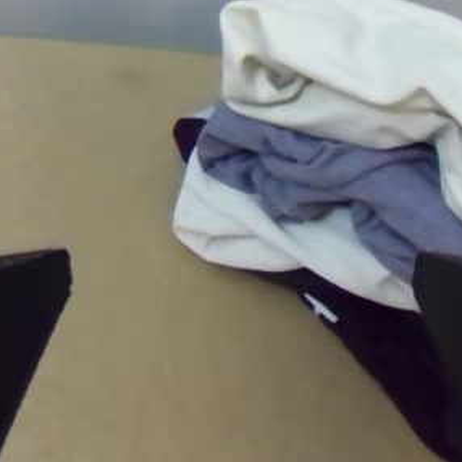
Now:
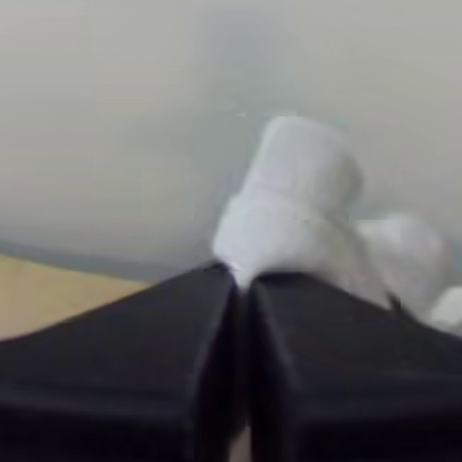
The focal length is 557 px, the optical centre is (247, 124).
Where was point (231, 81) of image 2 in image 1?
out of view
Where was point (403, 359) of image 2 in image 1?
on the gripper
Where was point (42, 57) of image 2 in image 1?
out of view
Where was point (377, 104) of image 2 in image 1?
out of view
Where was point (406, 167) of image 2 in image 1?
out of view
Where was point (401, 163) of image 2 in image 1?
out of view
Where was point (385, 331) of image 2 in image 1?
on the gripper
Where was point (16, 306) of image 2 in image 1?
out of view
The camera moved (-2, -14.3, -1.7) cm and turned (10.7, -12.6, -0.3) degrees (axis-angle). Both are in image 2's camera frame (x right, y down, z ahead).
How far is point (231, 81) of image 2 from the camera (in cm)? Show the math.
Same point in image 1: out of view, so can't triangulate
Depth by eye ≈ 44.7 cm
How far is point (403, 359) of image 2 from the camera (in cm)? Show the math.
Same point in image 1: it moves with the camera, so can't triangulate
Depth by eye ≈ 5.0 cm
